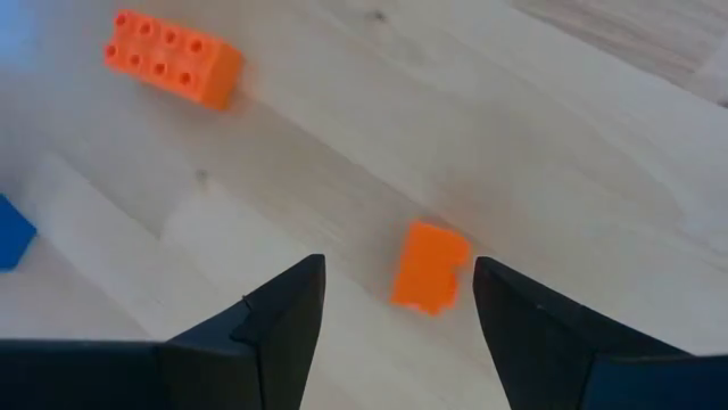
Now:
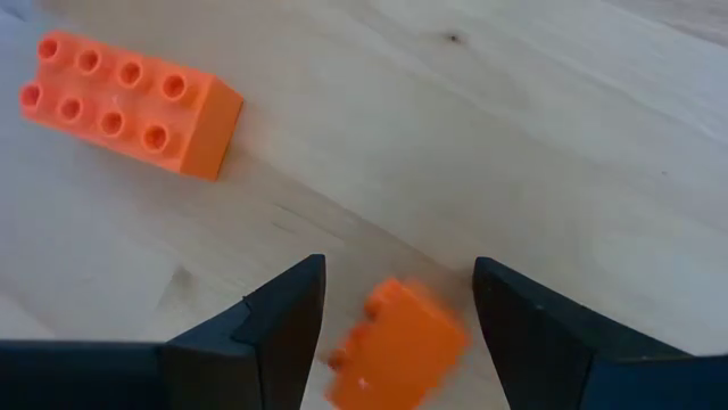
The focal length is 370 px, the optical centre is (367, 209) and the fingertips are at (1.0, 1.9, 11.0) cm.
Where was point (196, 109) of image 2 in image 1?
[210, 62]
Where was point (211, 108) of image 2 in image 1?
[220, 62]
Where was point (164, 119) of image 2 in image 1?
[190, 68]
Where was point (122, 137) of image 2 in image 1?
[165, 79]
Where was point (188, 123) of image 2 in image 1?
[205, 71]
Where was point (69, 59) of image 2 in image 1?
[134, 28]
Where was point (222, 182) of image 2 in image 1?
[227, 113]
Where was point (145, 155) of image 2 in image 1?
[178, 90]
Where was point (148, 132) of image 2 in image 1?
[180, 76]
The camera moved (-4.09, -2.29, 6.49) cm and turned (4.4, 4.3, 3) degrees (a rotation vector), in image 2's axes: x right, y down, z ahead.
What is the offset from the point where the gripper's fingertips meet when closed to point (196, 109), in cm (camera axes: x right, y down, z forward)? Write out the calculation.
Match in image 1: (210, 62)
Lens distortion: small
Without the rotation = (210, 62) rotated by (-4.4, -4.3, -3) degrees = (174, 98)
Shift in x = 174 − 196 = -22 px
Pixels from centre = 174 − 367 = -193 px
Depth = (focal length × move right − pixels from centre × move ahead) / shift = (370 × (-4.09) − (-193) × 6.49) / (-22) = (-1513.3 − (-1252.57)) / (-22) = -260.73 / (-22) = 11.9 cm
Right of the camera = (x − centre x) × depth / focal length = (196 − 367) × 11.9 / 370 = -5.5 cm
Down from the camera = (y − centre y) × depth / focal length = (109 − 209) × 11.9 / 370 = -3.2 cm
From the fingertips = (right, down, depth) − fingertips = (-5.5, -3.2, 11.9) − (1.0, 1.9, 11.0) = (-6.5, -5.1, 0.9) cm
Would the fingertips close on that exact spot? no
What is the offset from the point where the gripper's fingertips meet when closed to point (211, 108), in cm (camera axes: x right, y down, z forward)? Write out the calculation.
Match in image 1: (220, 62)
Lens distortion: small
Without the rotation = (220, 62) rotated by (-4.4, -4.3, -3) degrees = (184, 98)
Shift in x = 184 − 211 = -27 px
Pixels from centre = 184 − 367 = -183 px
Depth = (focal length × move right − pixels from centre × move ahead) / shift = (370 × (-4.09) − (-183) × 6.49) / (-27) = (-1513.3 − (-1187.67)) / (-27) = -325.63 / (-27) = 12.1 cm
Right of the camera = (x − centre x) × depth / focal length = (211 − 367) × 12.1 / 370 = -5.1 cm
Down from the camera = (y − centre y) × depth / focal length = (108 − 209) × 12.1 / 370 = -3.3 cm
From the fingertips = (right, down, depth) − fingertips = (-5.1, -3.3, 12.1) − (1.0, 1.9, 11.0) = (-6.1, -5.2, 1.1) cm
Would the fingertips close on that exact spot? no
